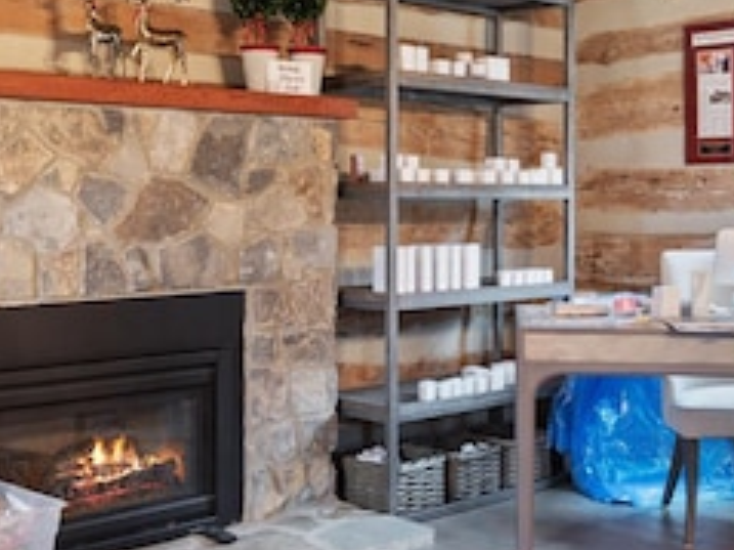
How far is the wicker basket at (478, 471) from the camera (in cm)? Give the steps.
Endpoints: (475, 441), (475, 500)
Real size ~ 23.5 cm
Apparent size = 500 - 441 = 59 px
Focal length ~ 1200 px
Depth = focal length * real size / apparent size = 1200 * 23.5 / 59 = 478.0 cm
